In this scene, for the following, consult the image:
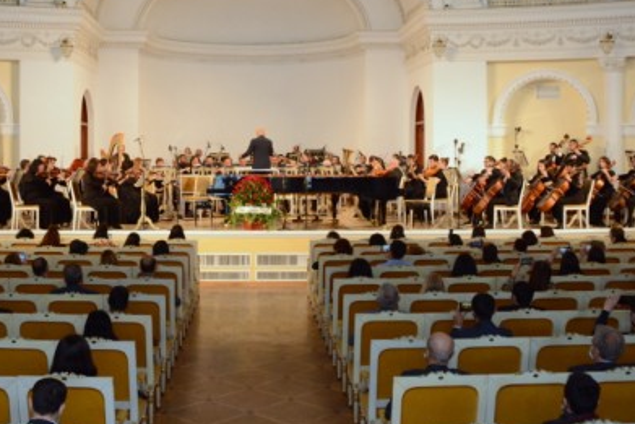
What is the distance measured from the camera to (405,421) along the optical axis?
169 inches

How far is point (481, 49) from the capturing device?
1917 cm

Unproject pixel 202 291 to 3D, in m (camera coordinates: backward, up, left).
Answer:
(-11.97, -1.10, 1.59)

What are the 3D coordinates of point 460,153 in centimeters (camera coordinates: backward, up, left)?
(-1905, 127, -308)

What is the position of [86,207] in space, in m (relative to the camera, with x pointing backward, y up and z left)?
(-15.78, 0.09, 4.24)

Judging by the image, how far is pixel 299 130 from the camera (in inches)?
927

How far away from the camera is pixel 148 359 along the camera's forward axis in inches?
226

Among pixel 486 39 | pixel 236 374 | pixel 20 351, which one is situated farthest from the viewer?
pixel 486 39

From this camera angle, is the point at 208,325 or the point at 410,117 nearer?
the point at 208,325

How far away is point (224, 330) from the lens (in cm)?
936

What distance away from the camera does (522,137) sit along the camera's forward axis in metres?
20.1

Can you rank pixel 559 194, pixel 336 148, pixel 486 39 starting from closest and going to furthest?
pixel 559 194 < pixel 486 39 < pixel 336 148

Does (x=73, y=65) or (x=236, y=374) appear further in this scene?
(x=73, y=65)

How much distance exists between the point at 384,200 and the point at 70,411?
12.0 metres

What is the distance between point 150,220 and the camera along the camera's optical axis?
16539 millimetres

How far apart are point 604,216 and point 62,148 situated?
36.8 ft

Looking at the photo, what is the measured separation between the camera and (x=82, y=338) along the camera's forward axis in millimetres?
4452

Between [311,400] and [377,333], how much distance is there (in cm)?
129

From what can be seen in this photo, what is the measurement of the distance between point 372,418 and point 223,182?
11.8m

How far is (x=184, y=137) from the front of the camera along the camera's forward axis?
23026 mm

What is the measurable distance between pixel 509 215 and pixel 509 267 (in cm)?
888

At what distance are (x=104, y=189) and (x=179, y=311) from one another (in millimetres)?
7804

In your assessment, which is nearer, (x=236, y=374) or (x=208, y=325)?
(x=236, y=374)
